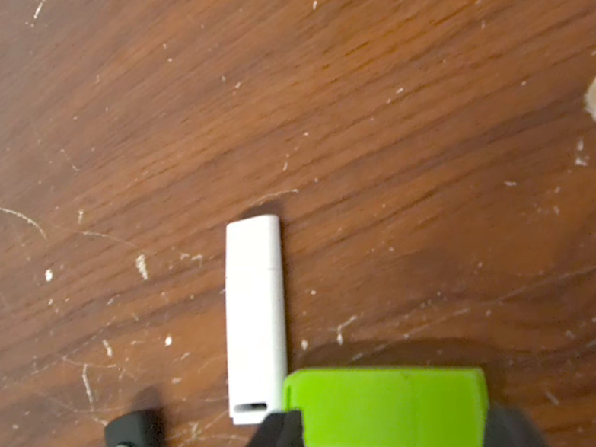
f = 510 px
nearer item, the point at (269, 200) vs the point at (489, 401): the point at (489, 401)
depth order the point at (524, 122) vs the point at (145, 209) - farther: the point at (145, 209)
camera-to-point at (174, 164) distance: 0.212 meters
distance from camera to the point at (486, 391): 0.129 meters
camera-to-point at (533, 240) distance: 0.125 meters
range the point at (145, 209) to the point at (174, 164): 0.021 meters
